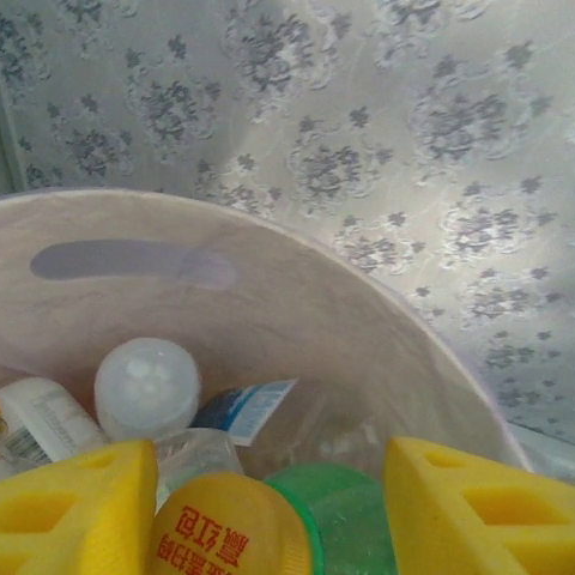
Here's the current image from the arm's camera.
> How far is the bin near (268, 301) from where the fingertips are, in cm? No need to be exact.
13
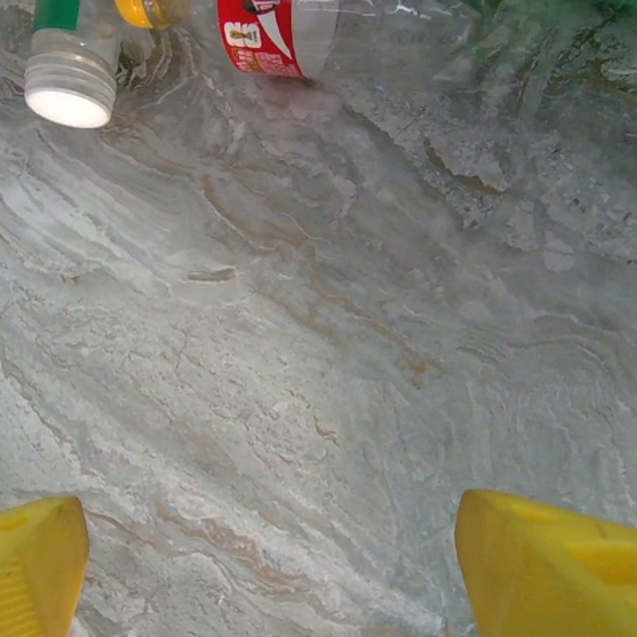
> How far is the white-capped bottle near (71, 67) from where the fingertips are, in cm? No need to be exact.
22
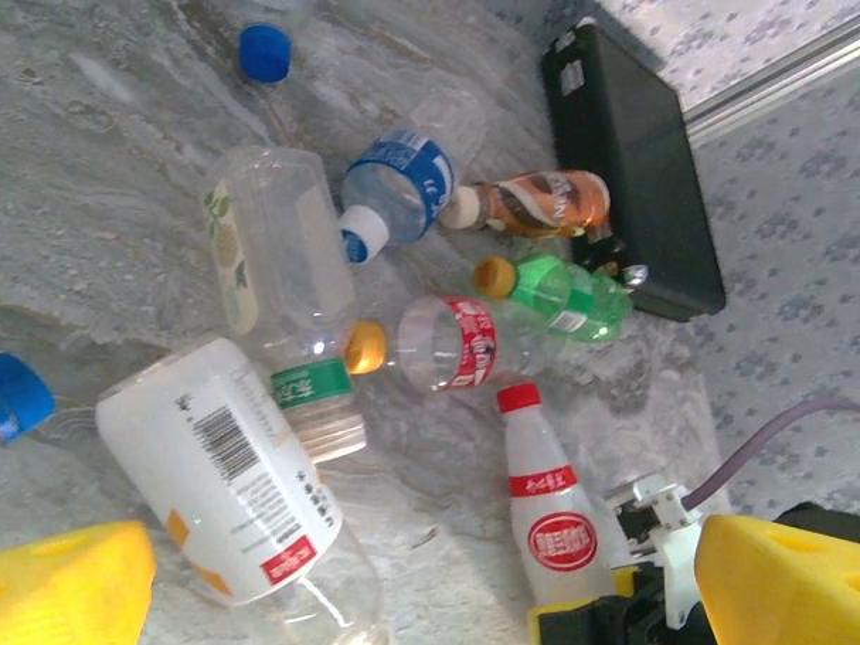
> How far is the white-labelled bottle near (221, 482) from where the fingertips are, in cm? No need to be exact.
15
